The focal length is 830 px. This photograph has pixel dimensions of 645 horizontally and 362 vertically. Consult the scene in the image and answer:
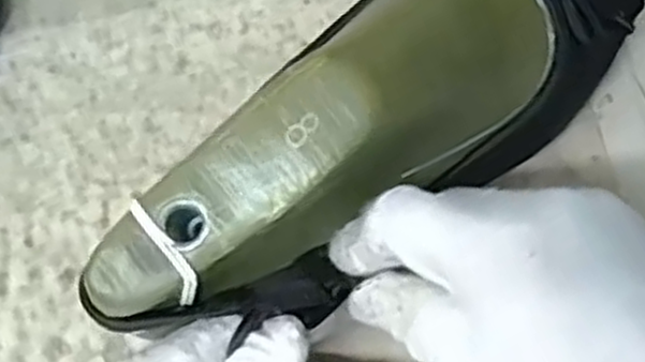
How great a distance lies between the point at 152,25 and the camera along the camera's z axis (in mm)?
393

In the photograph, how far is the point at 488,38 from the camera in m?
0.285

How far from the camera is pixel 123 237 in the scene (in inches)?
9.91

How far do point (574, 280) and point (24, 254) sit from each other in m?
0.242

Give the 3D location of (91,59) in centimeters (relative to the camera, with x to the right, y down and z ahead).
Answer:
(-10.2, -5.5, 39.3)

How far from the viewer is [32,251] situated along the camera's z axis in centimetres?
36.5

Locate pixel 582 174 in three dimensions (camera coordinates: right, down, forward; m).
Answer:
(0.107, -0.003, 0.333)

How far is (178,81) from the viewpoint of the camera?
0.381 meters

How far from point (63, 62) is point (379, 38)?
0.642 ft

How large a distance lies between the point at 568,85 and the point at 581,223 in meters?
0.111

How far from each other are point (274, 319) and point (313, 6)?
0.165 m

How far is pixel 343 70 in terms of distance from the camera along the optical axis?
0.247m

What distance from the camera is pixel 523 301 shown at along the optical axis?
21.3 cm

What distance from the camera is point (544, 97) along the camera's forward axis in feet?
1.024

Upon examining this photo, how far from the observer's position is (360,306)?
265mm

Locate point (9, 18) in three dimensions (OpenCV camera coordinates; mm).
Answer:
(-142, -75, 406)

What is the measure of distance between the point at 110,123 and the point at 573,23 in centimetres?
20.3

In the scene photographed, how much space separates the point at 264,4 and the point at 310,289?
0.512ft
